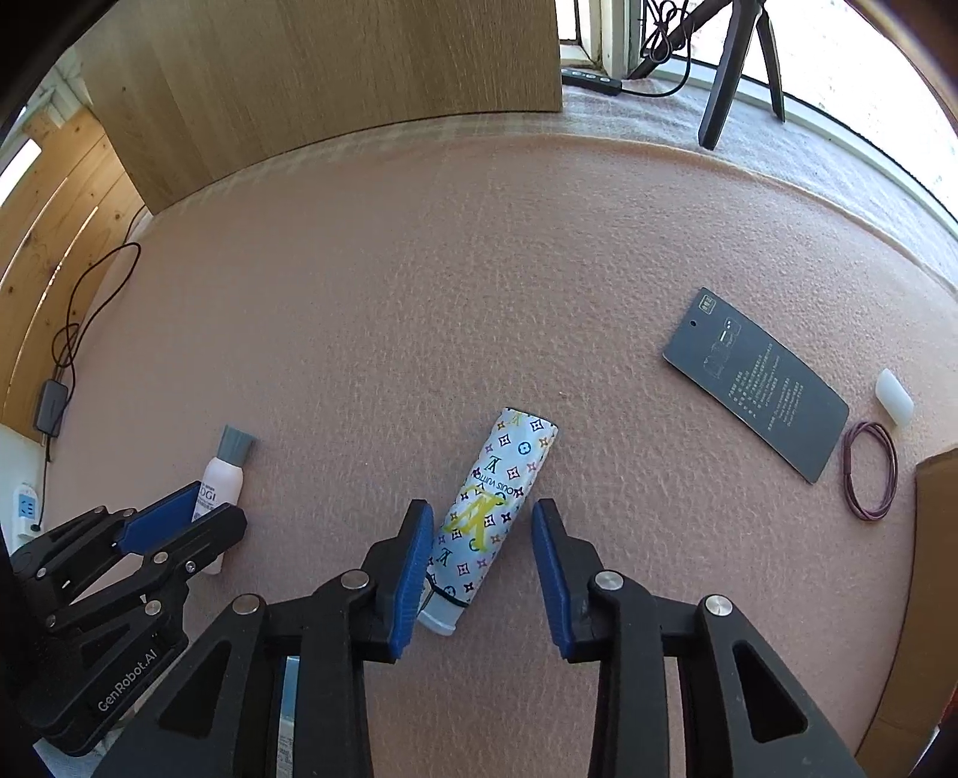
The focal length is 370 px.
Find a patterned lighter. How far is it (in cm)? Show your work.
Position in the image: (491, 515)
Opposite edges: (451, 506), (507, 535)
Span in the image = √((507 - 451)² + (535 - 506)²) = 63 px
Real span ≈ 2.0 cm
Depth = focal length · real span / span in the image = 370 · 2.0 / 63 = 11.7 cm
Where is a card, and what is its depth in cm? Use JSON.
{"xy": [758, 383], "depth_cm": 12.4}
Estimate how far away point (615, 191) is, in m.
0.17
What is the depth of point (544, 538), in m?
0.10
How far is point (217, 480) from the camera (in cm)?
13.3
